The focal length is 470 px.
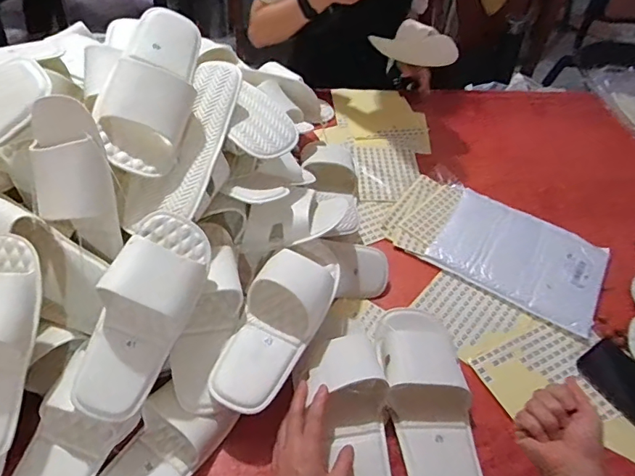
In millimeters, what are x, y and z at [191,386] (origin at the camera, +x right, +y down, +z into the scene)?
(-153, 180, 566)

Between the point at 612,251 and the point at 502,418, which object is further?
the point at 612,251

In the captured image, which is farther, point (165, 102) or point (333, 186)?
point (333, 186)

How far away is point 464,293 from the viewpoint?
0.760m

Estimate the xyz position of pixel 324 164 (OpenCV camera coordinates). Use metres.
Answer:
(0.013, -0.136, 0.857)

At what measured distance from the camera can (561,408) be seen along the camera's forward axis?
0.523 meters

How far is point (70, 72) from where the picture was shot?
0.704 meters

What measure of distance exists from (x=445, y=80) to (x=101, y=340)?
4.294 ft

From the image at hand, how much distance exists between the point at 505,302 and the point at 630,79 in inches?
34.32

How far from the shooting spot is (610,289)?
2.527 feet

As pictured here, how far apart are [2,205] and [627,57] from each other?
1701 millimetres

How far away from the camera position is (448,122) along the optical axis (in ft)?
3.493

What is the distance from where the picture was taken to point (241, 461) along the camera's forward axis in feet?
1.853

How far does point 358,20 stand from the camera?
1066mm

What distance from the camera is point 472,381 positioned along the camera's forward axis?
659 millimetres

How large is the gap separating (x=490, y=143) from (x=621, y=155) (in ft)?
0.862

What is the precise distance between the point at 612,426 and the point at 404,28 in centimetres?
81.1

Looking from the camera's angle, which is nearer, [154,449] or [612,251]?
[154,449]

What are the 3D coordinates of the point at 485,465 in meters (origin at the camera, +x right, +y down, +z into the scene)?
(0.214, 0.290, 0.595)

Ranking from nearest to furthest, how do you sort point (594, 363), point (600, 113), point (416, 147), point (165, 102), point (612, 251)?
point (165, 102)
point (594, 363)
point (612, 251)
point (416, 147)
point (600, 113)

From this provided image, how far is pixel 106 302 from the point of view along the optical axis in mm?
522

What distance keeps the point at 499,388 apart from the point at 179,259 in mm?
466

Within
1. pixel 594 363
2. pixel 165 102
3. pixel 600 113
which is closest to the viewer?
pixel 165 102
